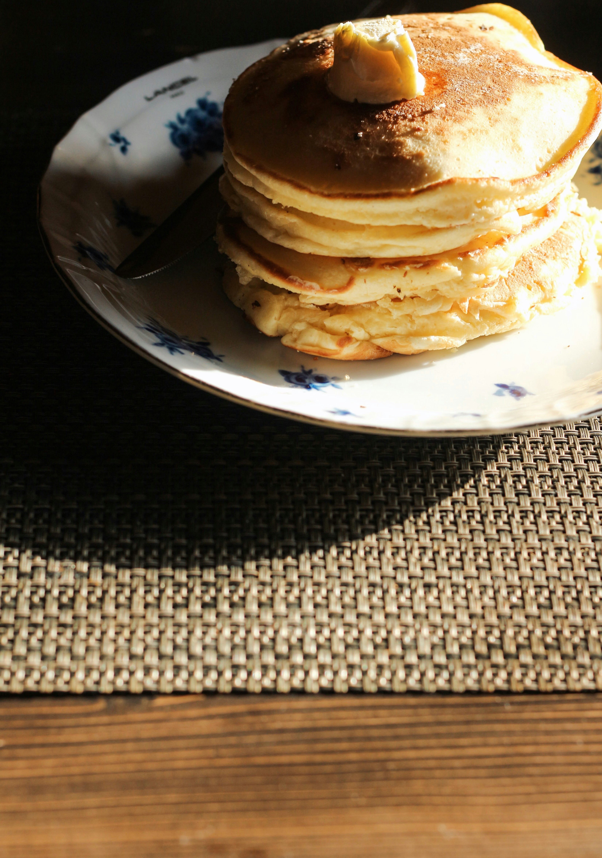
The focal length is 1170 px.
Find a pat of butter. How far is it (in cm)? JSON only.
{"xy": [374, 63], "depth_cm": 33.0}
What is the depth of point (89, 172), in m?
0.40
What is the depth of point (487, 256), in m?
0.34
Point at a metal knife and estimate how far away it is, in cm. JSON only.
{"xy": [177, 232], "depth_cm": 38.4}
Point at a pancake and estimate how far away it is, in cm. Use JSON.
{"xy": [387, 270], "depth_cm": 34.2}
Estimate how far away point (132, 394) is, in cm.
35.4
